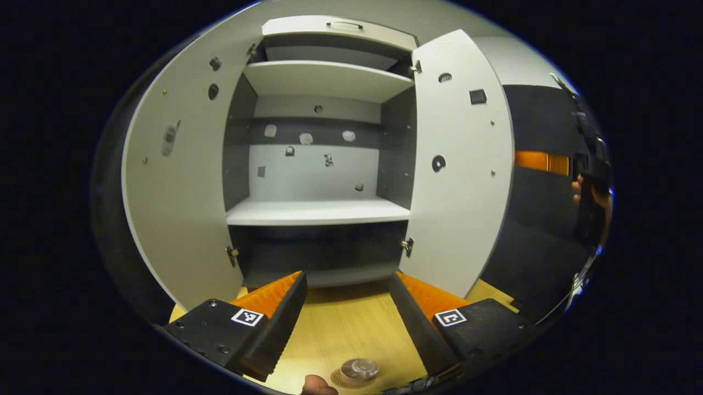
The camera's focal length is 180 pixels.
Find the cabinet. Give the pixel, then the depth in cm. (324, 164), 61.0 cm
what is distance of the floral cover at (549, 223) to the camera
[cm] This photo doesn't show any floral cover.
How much extra distance from the camera does the wooden worktop at (345, 329) have compared with pixel (457, 225) in cm? 4.3 cm.
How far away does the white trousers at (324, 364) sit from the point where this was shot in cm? I can't spot any white trousers.
